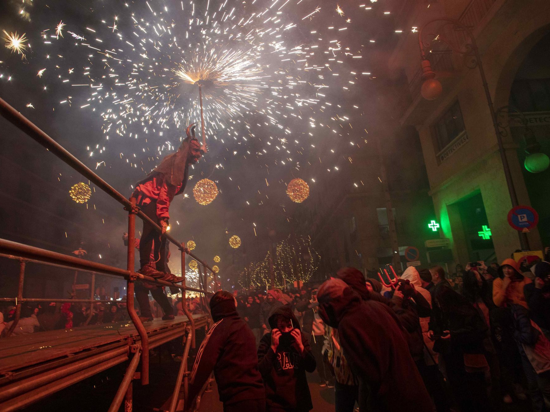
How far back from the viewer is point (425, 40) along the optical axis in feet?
52.3

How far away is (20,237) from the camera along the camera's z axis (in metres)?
21.4

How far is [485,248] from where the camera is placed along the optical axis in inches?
569

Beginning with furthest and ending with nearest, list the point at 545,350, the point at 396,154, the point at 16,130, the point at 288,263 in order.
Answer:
the point at 288,263 → the point at 396,154 → the point at 16,130 → the point at 545,350

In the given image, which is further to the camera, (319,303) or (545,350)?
(545,350)

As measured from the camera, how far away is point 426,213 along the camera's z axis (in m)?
25.3

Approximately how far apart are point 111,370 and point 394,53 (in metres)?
21.8

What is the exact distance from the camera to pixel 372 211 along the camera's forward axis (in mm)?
27177

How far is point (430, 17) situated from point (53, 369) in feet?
62.8

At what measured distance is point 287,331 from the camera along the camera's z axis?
3399mm

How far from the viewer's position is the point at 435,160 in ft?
54.8

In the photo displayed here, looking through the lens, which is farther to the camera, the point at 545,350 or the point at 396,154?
the point at 396,154

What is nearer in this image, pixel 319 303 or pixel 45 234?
pixel 319 303

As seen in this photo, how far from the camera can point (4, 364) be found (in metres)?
1.39

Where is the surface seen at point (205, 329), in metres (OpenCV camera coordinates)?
(-1.42, 2.50, 6.76)

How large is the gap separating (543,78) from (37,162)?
30040 mm

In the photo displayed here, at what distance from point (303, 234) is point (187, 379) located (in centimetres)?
4947

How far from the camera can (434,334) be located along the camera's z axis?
4617 millimetres

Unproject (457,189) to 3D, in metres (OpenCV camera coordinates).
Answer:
(8.14, -0.74, 14.75)

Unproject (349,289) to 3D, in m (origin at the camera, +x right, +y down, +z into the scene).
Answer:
(0.56, 0.63, 2.50)

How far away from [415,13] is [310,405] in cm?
1927

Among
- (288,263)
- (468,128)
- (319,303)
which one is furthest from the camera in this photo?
(288,263)

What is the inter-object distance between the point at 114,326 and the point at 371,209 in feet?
82.3
